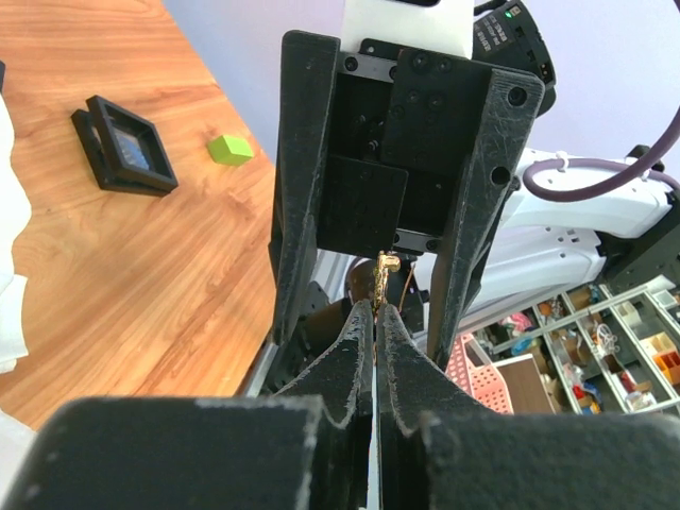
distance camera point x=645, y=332 165.0 inches
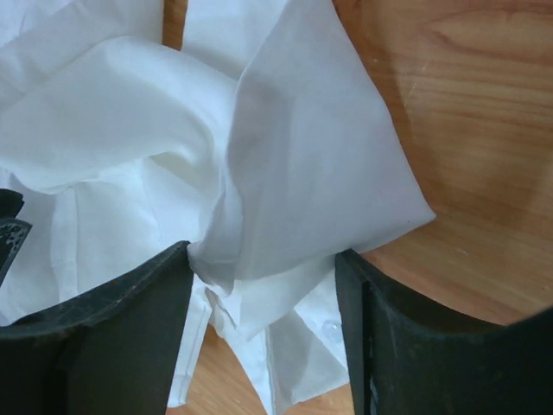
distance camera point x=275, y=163 5.1 inches
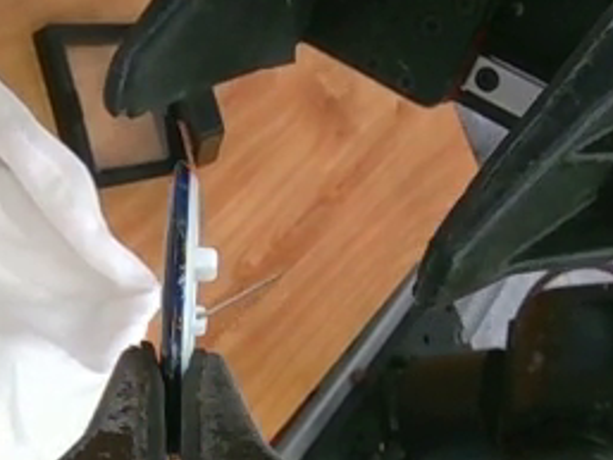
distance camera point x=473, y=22 9.3 inches
